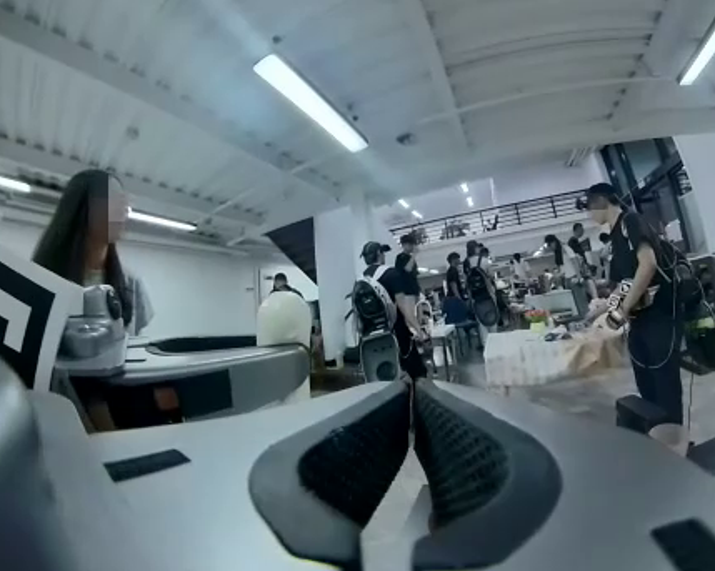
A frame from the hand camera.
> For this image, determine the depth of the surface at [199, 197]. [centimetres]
346.7 cm
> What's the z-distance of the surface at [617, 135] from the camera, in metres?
1.667 m
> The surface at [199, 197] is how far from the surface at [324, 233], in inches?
78.4 in
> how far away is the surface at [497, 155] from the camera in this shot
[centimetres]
243.2 cm
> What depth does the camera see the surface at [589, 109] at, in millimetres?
1624 mm
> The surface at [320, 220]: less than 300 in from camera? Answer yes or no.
Yes
